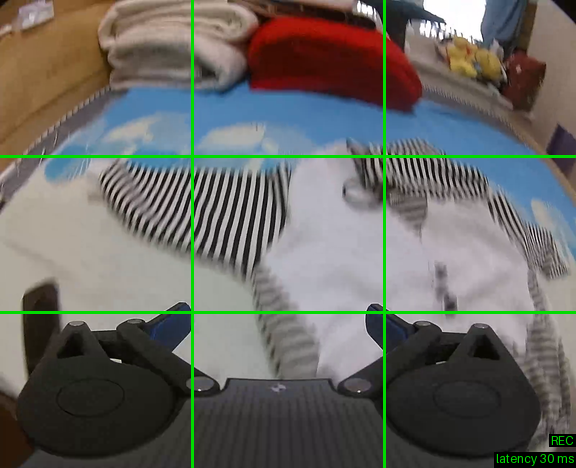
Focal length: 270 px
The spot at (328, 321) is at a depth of thirty centimetres.
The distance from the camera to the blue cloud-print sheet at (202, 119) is sixty-three centimetres.
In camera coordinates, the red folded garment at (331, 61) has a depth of sixty-nine centimetres.
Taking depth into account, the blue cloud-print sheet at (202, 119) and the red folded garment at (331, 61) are forty-four centimetres apart.
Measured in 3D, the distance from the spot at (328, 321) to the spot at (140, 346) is twenty-six centimetres.
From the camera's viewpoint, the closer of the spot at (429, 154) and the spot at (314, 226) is the spot at (314, 226).
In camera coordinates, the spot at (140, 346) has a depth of seven centimetres.
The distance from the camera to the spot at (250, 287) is thirty-three centimetres.
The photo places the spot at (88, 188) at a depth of forty-four centimetres.
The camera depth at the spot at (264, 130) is sixty centimetres.
